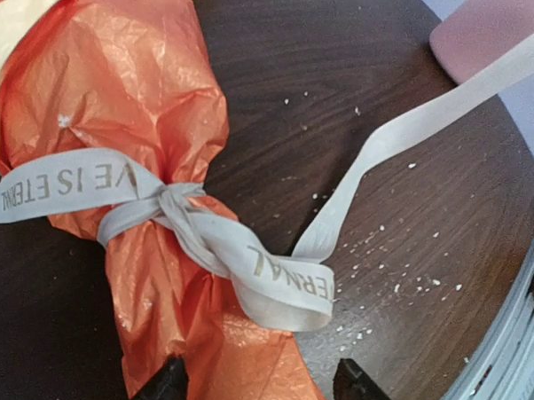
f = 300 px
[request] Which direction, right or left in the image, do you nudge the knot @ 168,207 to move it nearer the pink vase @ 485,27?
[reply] right
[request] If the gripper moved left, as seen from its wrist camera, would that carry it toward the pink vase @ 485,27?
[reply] no
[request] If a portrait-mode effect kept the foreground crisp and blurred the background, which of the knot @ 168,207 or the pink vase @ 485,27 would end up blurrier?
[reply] the pink vase
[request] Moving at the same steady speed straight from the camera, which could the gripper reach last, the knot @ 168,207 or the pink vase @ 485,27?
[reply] the pink vase
